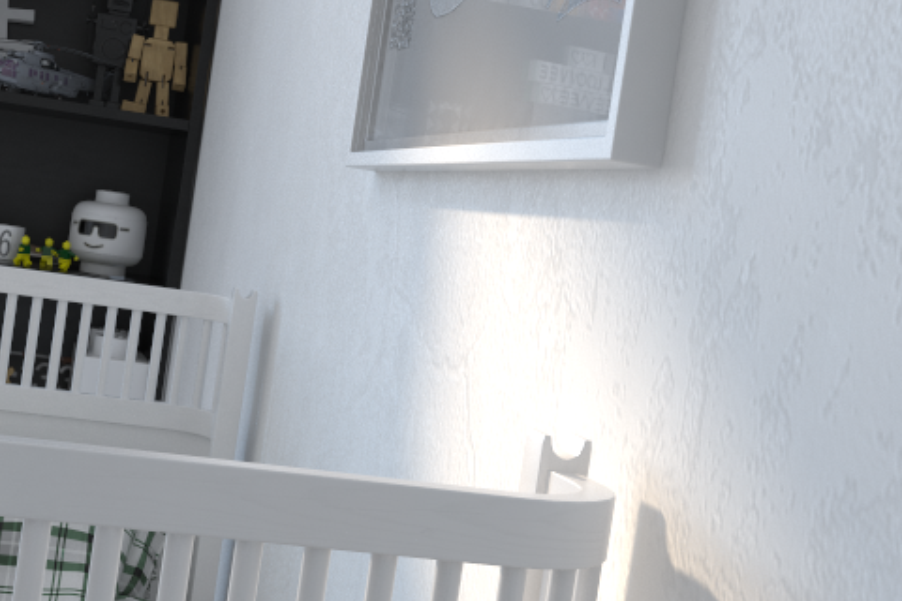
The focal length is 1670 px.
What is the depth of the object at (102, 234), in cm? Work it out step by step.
Endpoints: (108, 190), (108, 279)
Physical size ≈ 16.7 cm
Size in pixels = 279 − 190 = 89 px
Depth = focal length × physical size ÷ size in pixels = 1670 × 16.7 ÷ 89 = 313.4 cm
